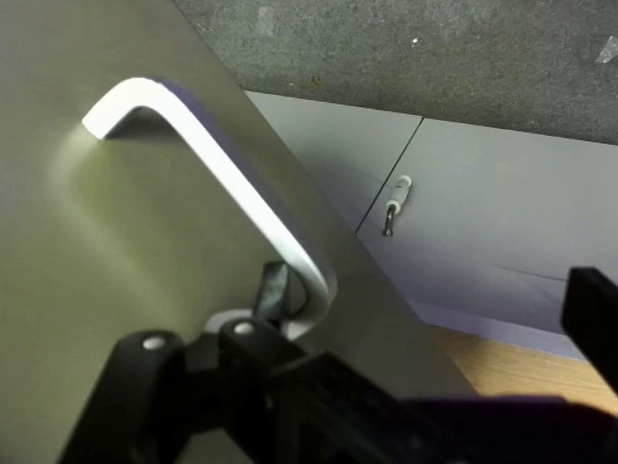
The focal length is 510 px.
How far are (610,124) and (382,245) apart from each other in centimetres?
89.8

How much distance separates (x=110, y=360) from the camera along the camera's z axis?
0.104 metres

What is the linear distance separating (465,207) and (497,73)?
0.681 meters

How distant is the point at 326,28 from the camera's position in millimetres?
1294

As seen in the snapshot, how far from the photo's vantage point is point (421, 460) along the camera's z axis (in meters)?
0.071

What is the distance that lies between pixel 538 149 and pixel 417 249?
549 millimetres

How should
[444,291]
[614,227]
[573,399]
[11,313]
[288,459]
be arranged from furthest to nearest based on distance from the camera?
1. [614,227]
2. [444,291]
3. [573,399]
4. [11,313]
5. [288,459]

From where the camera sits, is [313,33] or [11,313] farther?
[313,33]

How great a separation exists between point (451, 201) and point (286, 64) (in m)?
0.829

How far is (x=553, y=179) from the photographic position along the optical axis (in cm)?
81.3

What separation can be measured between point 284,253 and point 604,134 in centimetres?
124.9

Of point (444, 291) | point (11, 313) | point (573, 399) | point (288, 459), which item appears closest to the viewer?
point (288, 459)

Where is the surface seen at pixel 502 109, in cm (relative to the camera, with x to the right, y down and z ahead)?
(47.1, -29.7, 123.7)

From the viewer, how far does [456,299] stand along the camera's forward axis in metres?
0.496

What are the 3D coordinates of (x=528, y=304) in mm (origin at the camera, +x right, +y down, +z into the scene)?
(212, 70, 491)

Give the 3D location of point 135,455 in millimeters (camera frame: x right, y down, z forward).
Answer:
(-27, 35, 81)

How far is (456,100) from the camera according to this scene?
126.1 cm

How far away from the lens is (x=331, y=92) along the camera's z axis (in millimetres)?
1356

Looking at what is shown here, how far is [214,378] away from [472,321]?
333mm

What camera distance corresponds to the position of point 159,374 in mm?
99

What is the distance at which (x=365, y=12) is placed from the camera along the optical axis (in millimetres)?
1247

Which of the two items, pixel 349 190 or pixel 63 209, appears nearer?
pixel 63 209

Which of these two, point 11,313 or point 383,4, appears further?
point 383,4
